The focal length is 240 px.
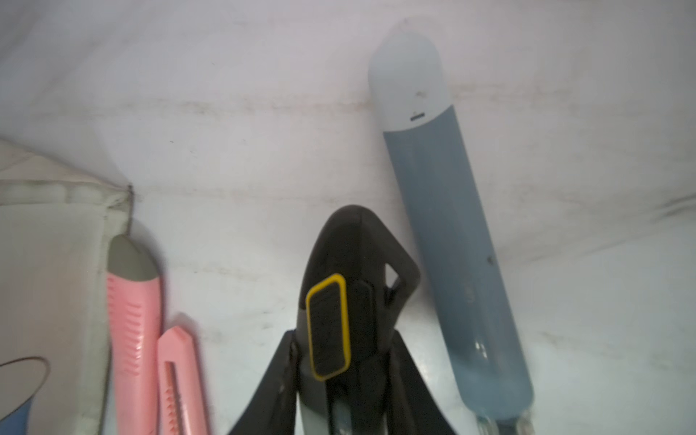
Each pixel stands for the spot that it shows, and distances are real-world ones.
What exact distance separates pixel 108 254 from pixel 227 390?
103 millimetres

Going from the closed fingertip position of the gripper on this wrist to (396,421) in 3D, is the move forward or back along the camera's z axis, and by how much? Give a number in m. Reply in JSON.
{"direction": "back", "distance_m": 0.025}

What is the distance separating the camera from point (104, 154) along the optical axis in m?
0.152

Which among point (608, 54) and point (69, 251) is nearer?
point (608, 54)

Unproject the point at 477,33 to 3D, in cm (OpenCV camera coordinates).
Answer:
(5.6, -6.6, 9.8)

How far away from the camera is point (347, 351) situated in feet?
0.234

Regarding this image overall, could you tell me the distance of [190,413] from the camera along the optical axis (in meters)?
0.137

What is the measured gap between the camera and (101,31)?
145 millimetres

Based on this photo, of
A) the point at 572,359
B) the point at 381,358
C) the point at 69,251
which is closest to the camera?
the point at 381,358

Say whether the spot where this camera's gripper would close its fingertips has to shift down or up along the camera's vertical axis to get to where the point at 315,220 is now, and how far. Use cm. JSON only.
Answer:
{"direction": "up", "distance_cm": 4.5}

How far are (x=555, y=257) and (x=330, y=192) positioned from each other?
0.317ft

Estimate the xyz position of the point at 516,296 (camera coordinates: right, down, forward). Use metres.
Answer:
(0.074, 0.035, 0.102)

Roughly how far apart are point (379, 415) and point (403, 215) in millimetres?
69

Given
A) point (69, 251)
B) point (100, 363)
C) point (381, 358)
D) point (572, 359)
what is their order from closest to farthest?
1. point (381, 358)
2. point (572, 359)
3. point (69, 251)
4. point (100, 363)

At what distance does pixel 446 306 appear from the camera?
98 mm

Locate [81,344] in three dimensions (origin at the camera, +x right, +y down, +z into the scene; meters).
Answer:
(-0.181, 0.090, 0.170)

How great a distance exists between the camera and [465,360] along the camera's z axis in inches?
3.88

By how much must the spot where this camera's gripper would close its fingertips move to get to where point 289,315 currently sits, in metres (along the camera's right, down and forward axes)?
(-0.027, 0.002, 0.033)

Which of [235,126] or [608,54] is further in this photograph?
[235,126]

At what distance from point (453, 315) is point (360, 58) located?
11.0 cm

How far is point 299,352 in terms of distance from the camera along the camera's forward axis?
7.8cm

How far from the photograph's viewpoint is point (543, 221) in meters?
0.097

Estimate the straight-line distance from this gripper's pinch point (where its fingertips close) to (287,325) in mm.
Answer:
45

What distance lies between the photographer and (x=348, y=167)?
0.114m

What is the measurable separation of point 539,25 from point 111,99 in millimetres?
222

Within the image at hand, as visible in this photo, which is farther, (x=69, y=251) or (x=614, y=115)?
(x=69, y=251)

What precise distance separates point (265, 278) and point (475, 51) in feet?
0.451
